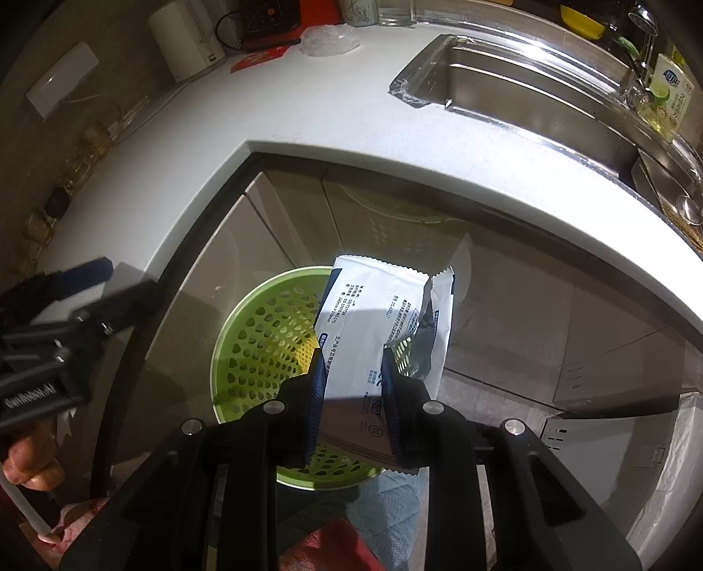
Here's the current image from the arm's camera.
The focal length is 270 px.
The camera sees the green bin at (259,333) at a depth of 38.0 centimeters.
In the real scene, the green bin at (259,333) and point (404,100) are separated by 35.5 centimeters, point to point.
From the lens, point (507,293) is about 29.5 centimeters away.
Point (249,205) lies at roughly 29.2 centimeters from the camera.
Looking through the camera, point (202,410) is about 33.0 centimeters away.
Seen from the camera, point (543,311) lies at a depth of 28.5 centimeters.
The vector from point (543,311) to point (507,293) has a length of 6.1 centimeters.
